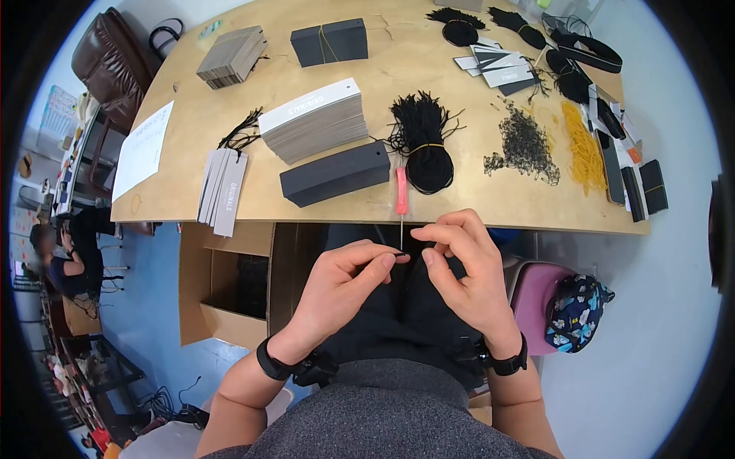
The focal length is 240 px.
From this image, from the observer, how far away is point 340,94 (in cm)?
23.5

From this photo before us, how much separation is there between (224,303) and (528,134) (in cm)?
108.4

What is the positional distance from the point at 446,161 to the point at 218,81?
463mm

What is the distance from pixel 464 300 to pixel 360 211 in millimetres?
175

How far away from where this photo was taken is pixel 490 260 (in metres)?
0.19

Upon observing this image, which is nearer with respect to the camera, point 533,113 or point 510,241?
point 533,113

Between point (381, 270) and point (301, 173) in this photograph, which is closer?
point (381, 270)

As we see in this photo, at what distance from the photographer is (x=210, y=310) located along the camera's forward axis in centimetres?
64.1

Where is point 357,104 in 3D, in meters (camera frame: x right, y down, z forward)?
(-0.014, -0.156, 0.249)

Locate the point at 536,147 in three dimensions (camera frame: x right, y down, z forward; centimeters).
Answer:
(28.0, -14.6, 30.1)

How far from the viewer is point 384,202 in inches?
12.10

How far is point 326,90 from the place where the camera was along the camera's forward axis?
0.24 m

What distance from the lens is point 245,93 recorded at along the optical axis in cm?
34.6

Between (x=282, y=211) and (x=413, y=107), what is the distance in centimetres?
24.9

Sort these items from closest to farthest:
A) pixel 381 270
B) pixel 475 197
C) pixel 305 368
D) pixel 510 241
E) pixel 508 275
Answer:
pixel 381 270 → pixel 305 368 → pixel 475 197 → pixel 508 275 → pixel 510 241

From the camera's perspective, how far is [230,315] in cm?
64.3

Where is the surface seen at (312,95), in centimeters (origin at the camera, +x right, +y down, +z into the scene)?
(-6.6, -16.4, 23.7)

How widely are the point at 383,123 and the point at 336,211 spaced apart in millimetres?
150

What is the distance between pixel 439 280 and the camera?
211 mm

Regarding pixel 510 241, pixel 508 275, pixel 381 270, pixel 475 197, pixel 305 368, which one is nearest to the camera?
pixel 381 270

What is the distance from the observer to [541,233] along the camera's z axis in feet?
2.89

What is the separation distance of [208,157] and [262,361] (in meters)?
0.33
